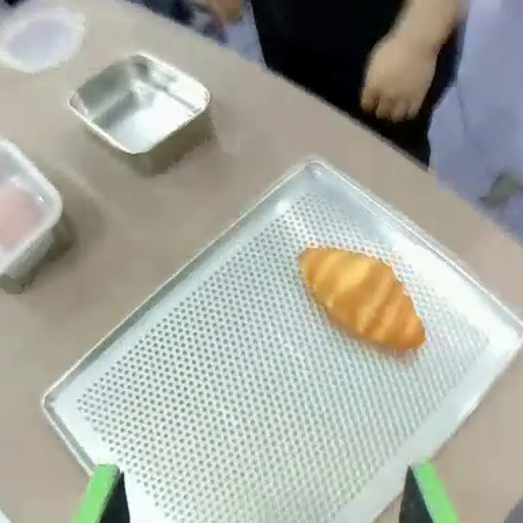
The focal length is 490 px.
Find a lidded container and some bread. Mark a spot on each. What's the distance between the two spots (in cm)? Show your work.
Lidded container: pixel (4, 217), depth ≈ 56.7 cm
Bread: pixel (360, 298), depth ≈ 43.9 cm
Difference in the image plane ≈ 43.8 cm
Depth difference = 56.7 - 43.9 = 12.8 cm
Total distance = √(difference in the image plane² + depth difference²) = √(43.8² + 12.8²) = 45.6 cm
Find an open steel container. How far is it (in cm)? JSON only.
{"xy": [142, 111], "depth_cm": 60.9}
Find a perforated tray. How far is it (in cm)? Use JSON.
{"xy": [236, 451], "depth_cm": 45.1}
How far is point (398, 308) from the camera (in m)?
0.439
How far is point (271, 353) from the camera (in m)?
0.478
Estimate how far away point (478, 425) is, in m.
0.437
